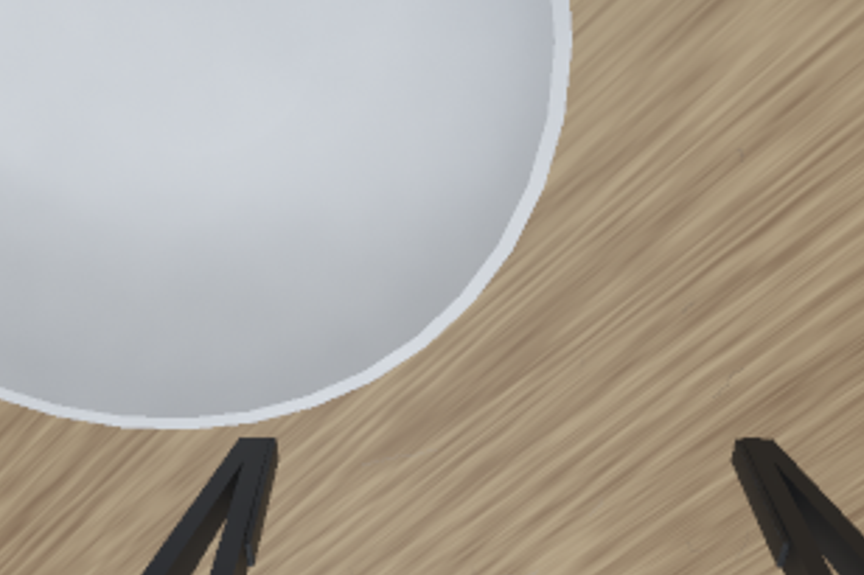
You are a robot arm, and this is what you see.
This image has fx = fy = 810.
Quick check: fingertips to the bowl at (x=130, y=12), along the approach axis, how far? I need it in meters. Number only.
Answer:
0.088
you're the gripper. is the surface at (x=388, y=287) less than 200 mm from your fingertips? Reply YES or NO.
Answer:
YES.
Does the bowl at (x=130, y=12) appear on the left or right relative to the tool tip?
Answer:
left
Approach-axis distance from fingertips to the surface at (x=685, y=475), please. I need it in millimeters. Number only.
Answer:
86
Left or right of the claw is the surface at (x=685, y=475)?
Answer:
right
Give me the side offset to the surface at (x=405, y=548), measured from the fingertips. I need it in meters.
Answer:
left: 0.019
